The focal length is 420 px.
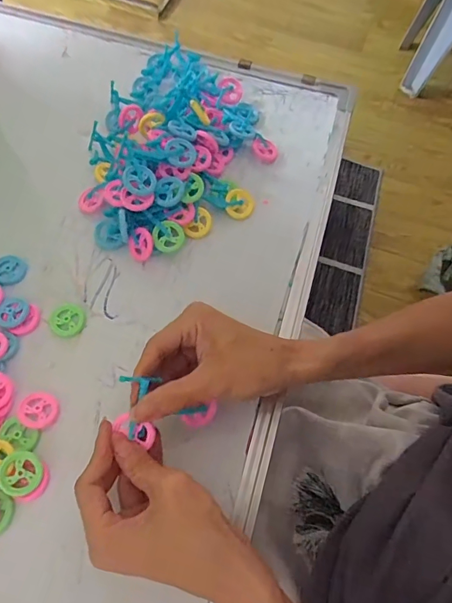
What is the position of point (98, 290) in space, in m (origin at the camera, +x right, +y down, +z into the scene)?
(-0.119, -0.009, 0.384)

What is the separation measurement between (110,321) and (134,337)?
0.03 m

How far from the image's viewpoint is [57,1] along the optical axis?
137.0 cm

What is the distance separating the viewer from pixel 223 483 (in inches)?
16.17

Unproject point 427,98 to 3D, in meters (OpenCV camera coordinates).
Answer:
(0.592, -0.597, 1.345)

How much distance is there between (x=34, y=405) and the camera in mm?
315

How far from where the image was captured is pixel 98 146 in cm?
44.8

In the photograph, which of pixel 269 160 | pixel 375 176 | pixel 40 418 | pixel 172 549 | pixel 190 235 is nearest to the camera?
pixel 172 549

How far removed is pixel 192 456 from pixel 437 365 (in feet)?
0.79

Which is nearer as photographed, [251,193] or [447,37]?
[251,193]

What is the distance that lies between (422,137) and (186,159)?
113.4 cm

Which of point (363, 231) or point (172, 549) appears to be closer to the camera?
point (172, 549)

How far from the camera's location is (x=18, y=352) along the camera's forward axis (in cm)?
33.7

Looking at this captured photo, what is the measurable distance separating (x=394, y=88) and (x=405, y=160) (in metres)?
0.30

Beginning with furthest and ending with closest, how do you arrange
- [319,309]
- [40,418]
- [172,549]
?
1. [319,309]
2. [40,418]
3. [172,549]

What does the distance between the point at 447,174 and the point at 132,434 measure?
1.23 metres

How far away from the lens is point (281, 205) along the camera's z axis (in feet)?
1.49

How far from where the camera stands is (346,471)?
1.419 feet

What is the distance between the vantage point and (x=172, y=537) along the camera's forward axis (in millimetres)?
229

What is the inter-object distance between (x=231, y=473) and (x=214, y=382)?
0.18 metres

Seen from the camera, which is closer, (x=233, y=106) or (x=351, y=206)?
(x=233, y=106)

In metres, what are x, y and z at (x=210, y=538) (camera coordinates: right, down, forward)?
(-0.010, 0.133, 0.230)

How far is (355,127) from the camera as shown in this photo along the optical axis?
1.28 m
